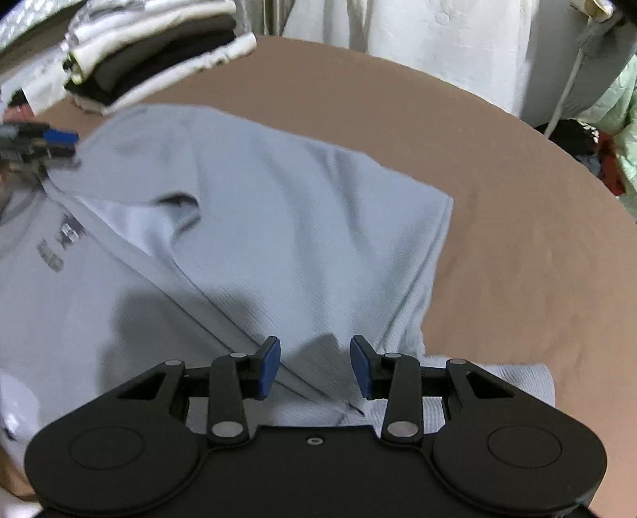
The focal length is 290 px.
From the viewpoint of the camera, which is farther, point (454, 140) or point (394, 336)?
point (454, 140)

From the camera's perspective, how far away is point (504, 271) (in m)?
0.222

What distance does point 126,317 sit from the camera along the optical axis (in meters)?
0.180

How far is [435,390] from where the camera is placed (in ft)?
0.278

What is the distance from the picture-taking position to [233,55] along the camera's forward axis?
20.01 inches

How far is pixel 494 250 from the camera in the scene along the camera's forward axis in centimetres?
23.4

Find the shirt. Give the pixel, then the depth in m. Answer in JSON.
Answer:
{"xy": [258, 206], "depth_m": 0.235}

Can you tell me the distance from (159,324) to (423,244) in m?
0.202

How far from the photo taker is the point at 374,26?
0.624m

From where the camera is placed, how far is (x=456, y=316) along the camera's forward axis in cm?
19.7

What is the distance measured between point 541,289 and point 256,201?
0.882 feet

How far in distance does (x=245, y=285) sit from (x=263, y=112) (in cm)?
27.9

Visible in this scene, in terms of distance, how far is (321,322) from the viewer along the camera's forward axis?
18.2cm

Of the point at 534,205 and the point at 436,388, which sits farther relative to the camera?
the point at 534,205

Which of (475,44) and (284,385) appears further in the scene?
(475,44)

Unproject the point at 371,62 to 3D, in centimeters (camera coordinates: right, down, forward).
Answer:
(12.3, -47.5, 52.8)

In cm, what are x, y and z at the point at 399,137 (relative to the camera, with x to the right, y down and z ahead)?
(10.3, -17.1, 32.9)

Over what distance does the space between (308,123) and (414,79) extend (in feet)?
1.060
